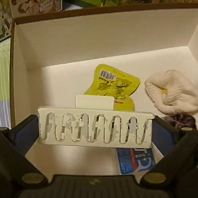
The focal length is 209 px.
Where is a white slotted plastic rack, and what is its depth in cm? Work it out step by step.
Pixel: (95, 130)
Edges: (38, 118), (152, 123)
Apparent size = √((152 - 38)² + (123 - 118)²) = 114 px
Actual size ≈ 7.8 cm
Distance from the camera = focal length × actual size / apparent size = 209 × 7.8 / 114 = 14.3 cm
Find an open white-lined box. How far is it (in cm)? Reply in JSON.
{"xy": [108, 36], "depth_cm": 35.2}
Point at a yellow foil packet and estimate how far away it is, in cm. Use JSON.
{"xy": [113, 86], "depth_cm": 33.6}
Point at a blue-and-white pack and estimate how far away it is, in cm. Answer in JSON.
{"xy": [136, 160], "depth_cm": 24.9}
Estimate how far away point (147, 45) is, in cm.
39.9
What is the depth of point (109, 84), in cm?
34.5
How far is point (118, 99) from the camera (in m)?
0.321
